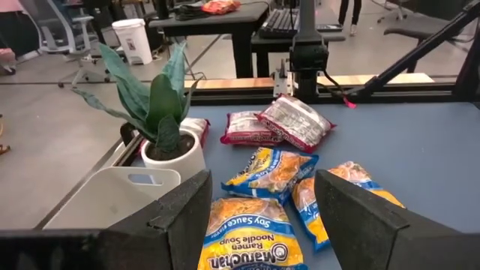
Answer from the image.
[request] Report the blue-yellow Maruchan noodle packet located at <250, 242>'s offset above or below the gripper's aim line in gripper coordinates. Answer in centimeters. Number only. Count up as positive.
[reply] -16.9
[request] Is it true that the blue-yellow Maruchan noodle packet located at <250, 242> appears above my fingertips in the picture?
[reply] no
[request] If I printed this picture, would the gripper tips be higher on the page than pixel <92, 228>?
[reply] yes
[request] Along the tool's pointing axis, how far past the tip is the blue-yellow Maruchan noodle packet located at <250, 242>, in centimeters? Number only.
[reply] 14.1
